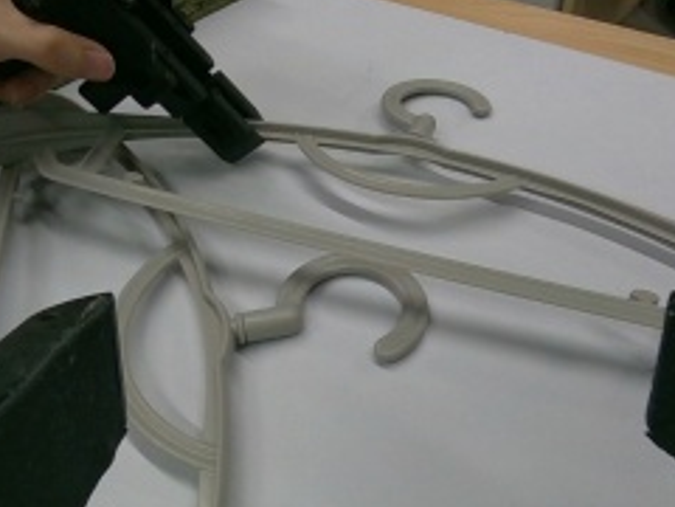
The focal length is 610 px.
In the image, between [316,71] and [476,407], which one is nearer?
[476,407]

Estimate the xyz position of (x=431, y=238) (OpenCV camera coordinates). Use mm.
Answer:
(45, -7, 292)

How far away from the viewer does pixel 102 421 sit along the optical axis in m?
0.086

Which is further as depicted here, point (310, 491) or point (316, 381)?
point (316, 381)

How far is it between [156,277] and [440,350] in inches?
5.08

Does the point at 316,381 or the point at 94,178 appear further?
the point at 94,178

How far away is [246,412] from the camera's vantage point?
0.228 metres

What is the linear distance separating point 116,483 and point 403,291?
0.135 meters

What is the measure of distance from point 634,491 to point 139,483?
16.7 centimetres

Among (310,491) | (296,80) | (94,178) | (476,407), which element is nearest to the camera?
(310,491)

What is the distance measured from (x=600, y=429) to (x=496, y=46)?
0.291m

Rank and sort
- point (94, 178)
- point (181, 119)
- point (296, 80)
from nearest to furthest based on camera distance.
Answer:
point (94, 178) → point (181, 119) → point (296, 80)

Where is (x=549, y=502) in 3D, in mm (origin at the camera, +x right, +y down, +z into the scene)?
(69, 81, 196)

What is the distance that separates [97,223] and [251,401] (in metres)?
0.143

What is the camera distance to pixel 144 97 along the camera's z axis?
295 mm

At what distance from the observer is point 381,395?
230mm

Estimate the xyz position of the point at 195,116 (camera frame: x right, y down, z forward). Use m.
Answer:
(-0.073, -0.069, 0.315)

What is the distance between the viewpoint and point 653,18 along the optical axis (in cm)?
170.3

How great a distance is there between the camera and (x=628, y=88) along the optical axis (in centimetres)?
37.3

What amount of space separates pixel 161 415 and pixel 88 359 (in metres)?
0.158

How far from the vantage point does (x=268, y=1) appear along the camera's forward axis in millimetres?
506

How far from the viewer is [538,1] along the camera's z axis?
1.443m

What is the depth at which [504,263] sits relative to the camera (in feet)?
0.905
